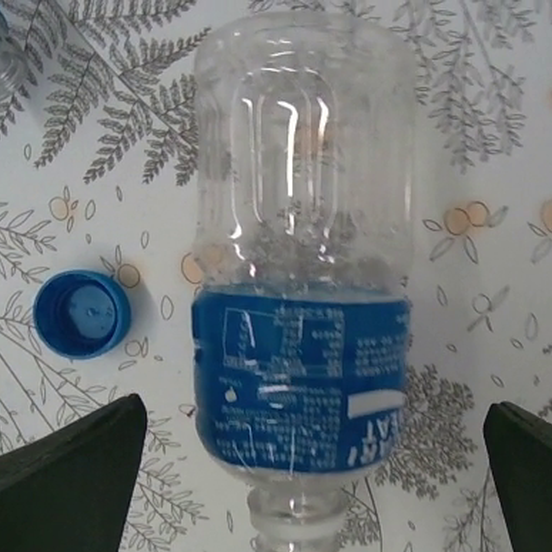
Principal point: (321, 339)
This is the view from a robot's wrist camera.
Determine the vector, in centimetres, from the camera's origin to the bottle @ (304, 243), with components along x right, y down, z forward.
[-0.6, -3.5, 20.3]
